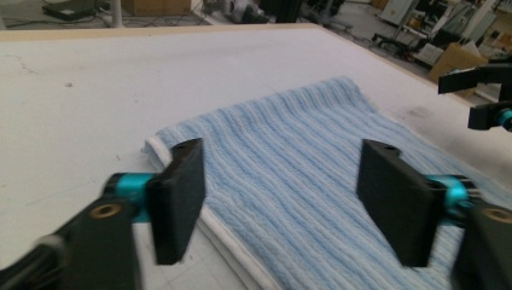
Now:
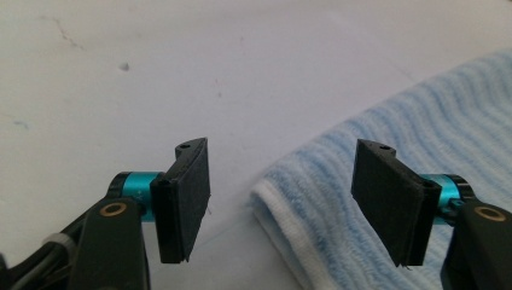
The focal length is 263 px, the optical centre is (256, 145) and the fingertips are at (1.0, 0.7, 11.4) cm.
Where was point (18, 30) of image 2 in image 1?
out of view
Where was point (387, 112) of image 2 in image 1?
[243, 105]
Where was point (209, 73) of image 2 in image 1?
[131, 89]
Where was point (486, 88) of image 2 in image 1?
[321, 97]
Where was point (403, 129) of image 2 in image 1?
[255, 115]
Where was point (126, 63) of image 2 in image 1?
[70, 83]
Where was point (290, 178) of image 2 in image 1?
[169, 133]
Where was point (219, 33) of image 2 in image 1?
[142, 67]
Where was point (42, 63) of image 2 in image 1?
[5, 81]
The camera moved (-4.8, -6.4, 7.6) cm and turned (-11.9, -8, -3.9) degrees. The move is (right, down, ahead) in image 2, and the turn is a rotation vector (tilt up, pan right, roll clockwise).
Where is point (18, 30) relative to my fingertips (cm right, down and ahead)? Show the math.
Same point in image 1: out of view, so can't triangulate
Depth by eye ~ 15.8 cm
Right of the camera = (x - centre x) * depth / focal length = (18 - 256) * 15.8 / 263 = -14.3 cm
Down from the camera = (y - centre y) * depth / focal length = (30 - 145) * 15.8 / 263 = -6.9 cm
Offset = (right, down, depth) - fingertips = (-14.3, -6.9, 15.8) - (1.0, 0.7, 11.4) = (-15.3, -7.6, 4.4) cm
Between the fingers? no
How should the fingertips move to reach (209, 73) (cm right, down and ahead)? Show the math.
Same point in image 1: (131, 89)
Lens distortion: small
With the camera's turn undone = (131, 89) rotated by (11.9, 8, 3.9) degrees = (172, 26)
Disparity in y = 26 - 73 = -47 px
Pixels from centre = 26 - 145 = -119 px
Depth = (focal length * move down - pixels from centre * move ahead) / disparity = (263 * (-6.4) - (-119) * 7.6) / (-47) = (-1683.2 - (-904.4)) / (-47) = -778.8 / (-47) = 16.6 cm
Right of the camera = (x - centre x) * depth / focal length = (209 - 256) * 16.6 / 263 = -3.0 cm
Down from the camera = (y - centre y) * depth / focal length = (73 - 145) * 16.6 / 263 = -4.5 cm
Offset = (right, down, depth) - fingertips = (-3.0, -4.5, 16.6) - (1.0, 0.7, 11.4) = (-4.0, -5.2, 5.2) cm
Between the fingers? no
